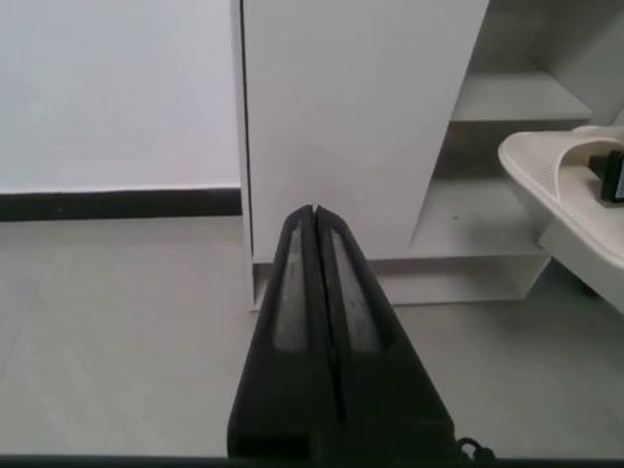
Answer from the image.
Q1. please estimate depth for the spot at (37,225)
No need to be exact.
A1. 77 centimetres

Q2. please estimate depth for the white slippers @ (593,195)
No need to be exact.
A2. 37 centimetres

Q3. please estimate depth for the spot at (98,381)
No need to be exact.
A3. 59 centimetres

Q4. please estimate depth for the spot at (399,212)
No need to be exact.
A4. 57 centimetres

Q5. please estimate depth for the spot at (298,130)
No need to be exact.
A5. 46 centimetres

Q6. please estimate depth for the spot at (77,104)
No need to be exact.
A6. 66 centimetres

